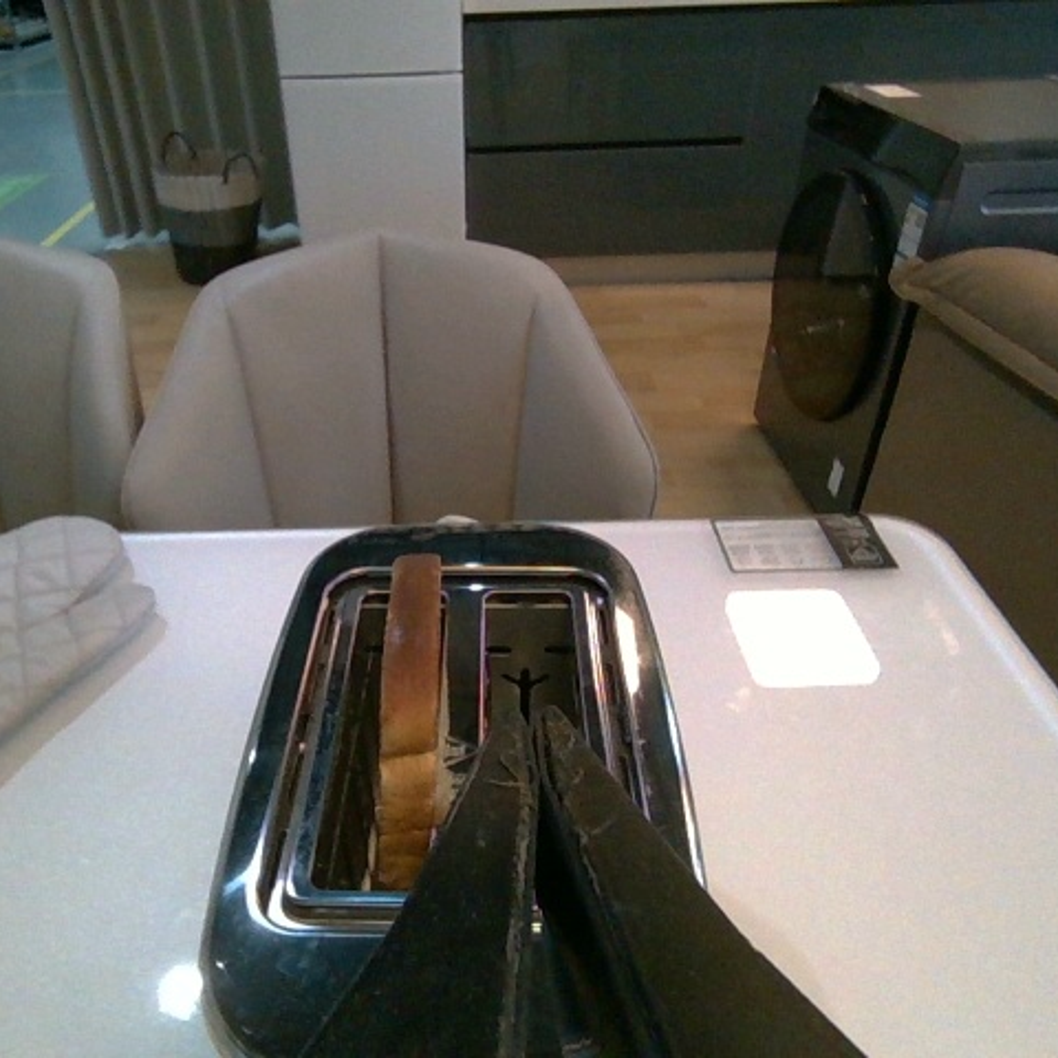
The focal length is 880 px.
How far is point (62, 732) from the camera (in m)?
0.563
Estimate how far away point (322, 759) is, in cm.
30.8
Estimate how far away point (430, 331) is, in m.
0.872
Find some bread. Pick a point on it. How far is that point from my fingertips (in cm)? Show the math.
Where the fingertips would meet: pixel (525, 736), depth ≈ 10.0 cm
Bread: pixel (408, 710), depth ≈ 28.6 cm
Forward = object depth - fingertip depth = 28.6 - 10.0 = 18.6 cm
Right of the fingertips ≈ -2.3 cm
Down from the fingertips ≈ 3.3 cm
Distance = √(forward² + right² + down²) = √(18.6² + (-2.3)² + 3.3²) = 19.0 cm
